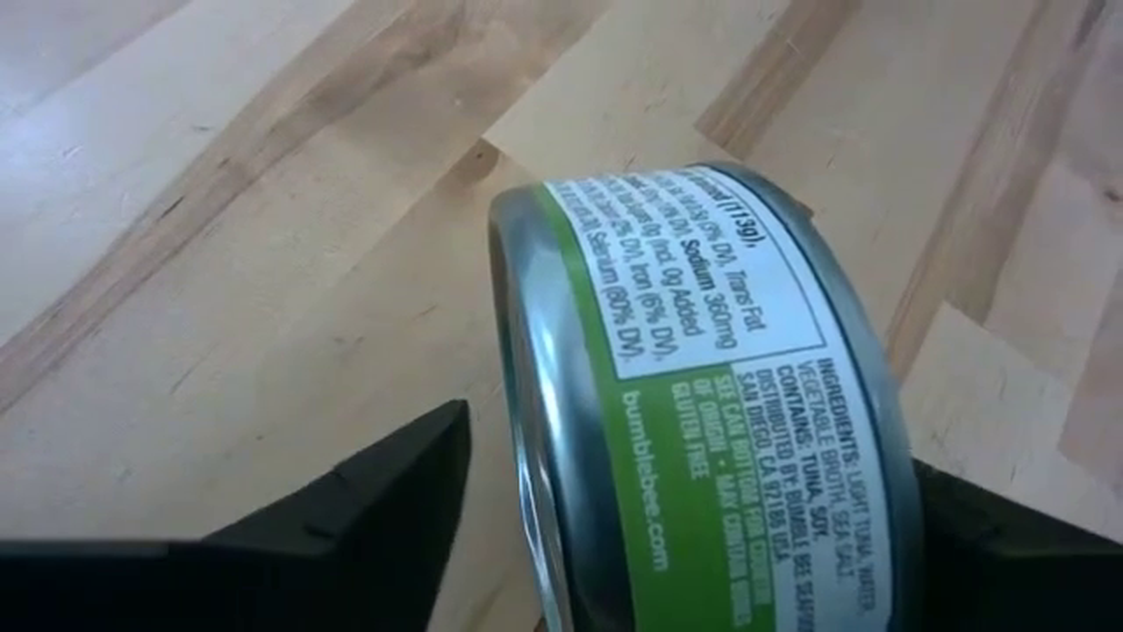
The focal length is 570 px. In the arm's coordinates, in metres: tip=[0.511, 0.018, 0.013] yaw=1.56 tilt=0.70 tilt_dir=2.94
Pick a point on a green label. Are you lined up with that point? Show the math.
Green label: pixel (746, 473)
Going straight down, the gripper lands at: (618, 420)
Error right in the image ≈ -0.002 m
Error up in the image ≈ -0.014 m
Image right, in the arm's axes = (cos(yaw), sin(yaw)) = (cos(1.56), sin(1.56)) = (0.011, 1.000)
Image up, in the arm's axes = (-sin(yaw), cos(yaw)) = (-1.000, 0.011)
Move = error right * image right + error up * image up = -0.002 * (0.011, 1.000) + (-0.014) * (-1.000, 0.011) = (0.014, -0.002) m
Target = tip + move = (0.511, 0.018) + (0.014, -0.002) = (0.525, 0.016) m
Length of the move = sqrt(0.014^2 + (-0.002)^2) = 0.014 m
Lined up (within 0.02 m)? 0.014 < 0.02, so yes
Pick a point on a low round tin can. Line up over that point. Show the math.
Low round tin can: pixel (720, 497)
Going straight down, the gripper lands at: (618, 420)
Error right in the image ≈ -0.005 m (measured parallel to the ground, though from here the point appears right of the landing spot)
Error up in the image ≈ -0.016 m
Image right, in the arm's axes = (cos(yaw), sin(yaw)) = (cos(1.56), sin(1.56)) = (0.011, 1.000)
Image up, in the arm's axes = (-sin(yaw), cos(yaw)) = (-1.000, 0.011)
Move = error right * image right + error up * image up = -0.005 * (0.011, 1.000) + (-0.016) * (-1.000, 0.011) = (0.016, -0.005) m
Target = tip + move = (0.511, 0.018) + (0.016, -0.005) = (0.527, 0.013) m
Length of the move = sqrt(0.016^2 + (-0.005)^2) = 0.017 m
Lined up already (within 0.02 m)? 0.017 < 0.02, so yes
